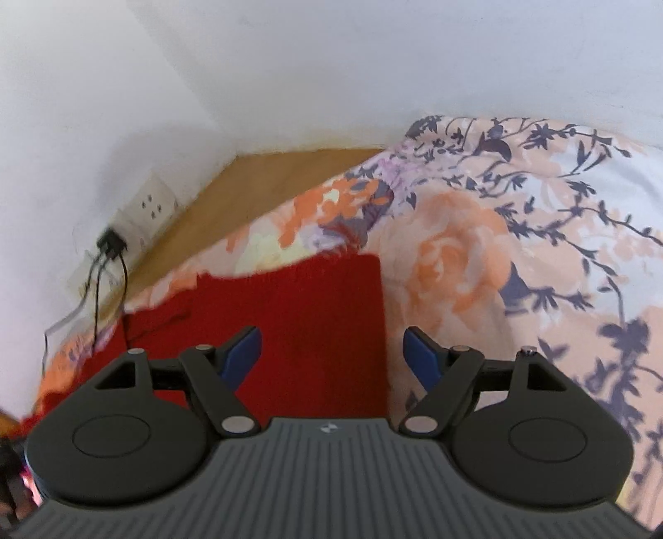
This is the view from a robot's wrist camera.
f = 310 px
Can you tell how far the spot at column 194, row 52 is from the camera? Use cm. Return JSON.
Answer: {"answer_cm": 36.7}
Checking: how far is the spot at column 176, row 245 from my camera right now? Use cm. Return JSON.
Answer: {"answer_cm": 44.7}
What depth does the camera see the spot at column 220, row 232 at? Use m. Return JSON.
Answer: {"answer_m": 0.397}
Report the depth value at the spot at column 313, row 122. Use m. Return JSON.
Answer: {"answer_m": 0.376}
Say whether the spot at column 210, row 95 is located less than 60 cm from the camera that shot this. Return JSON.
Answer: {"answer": true}
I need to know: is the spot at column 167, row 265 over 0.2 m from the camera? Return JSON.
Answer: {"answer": true}
